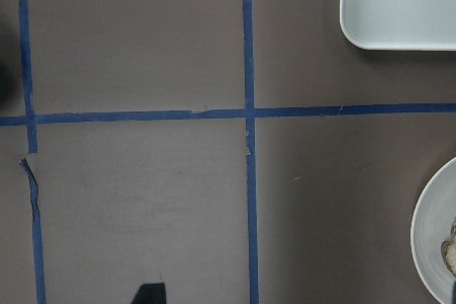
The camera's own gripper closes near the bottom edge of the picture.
**Question:** From the jaws, how far left or right is the plate at pixel column 453, row 184 (mm)?
**Answer:** right by 190 mm

**Question:** Distance of the plate at pixel column 453, row 184 from the lens (mm)?
**Answer:** ~520 mm

